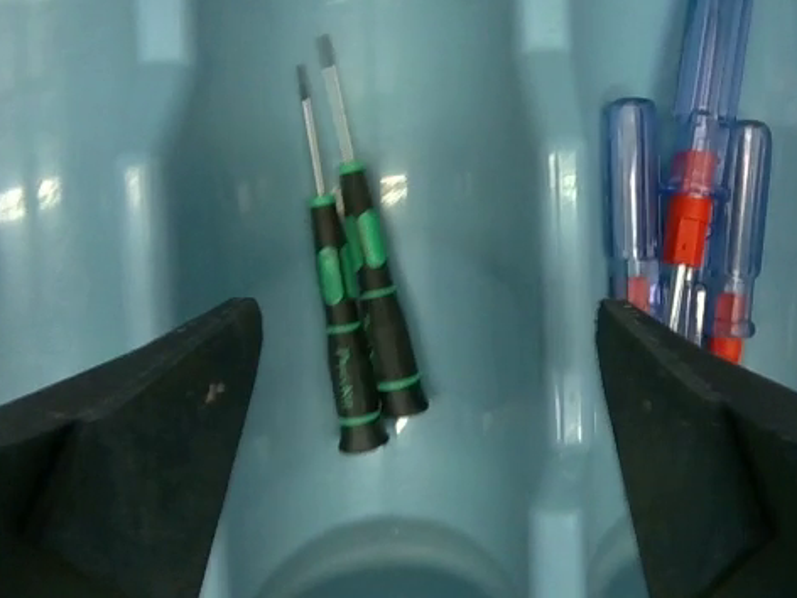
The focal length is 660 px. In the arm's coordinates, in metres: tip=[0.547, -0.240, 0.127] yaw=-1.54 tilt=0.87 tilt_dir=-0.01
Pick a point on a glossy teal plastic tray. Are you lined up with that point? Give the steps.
Glossy teal plastic tray: at (134, 132)
Going straight down, the gripper lands at: (424, 277)
Offset right in the picture ≈ -0.084 m
Offset up in the picture ≈ 0.047 m
Picture right, in the arm's axes = (cos(yaw), sin(yaw)) = (cos(-1.54), sin(-1.54)) = (0.031, -1.000)
Picture up, in the arm's axes = (-sin(yaw), cos(yaw)) = (1.000, 0.031)
Move = offset right * picture right + offset up * picture up = -0.084 * (0.031, -1.000) + 0.047 * (1.000, 0.031) = (0.044, 0.085) m
New position = tip + move = (0.547, -0.240) + (0.044, 0.085) = (0.591, -0.155) m
Distance to move = sqrt(0.044^2 + 0.085^2) = 0.096 m
Lined up (within 0.02 m)? 0.096 >= 0.02, so no
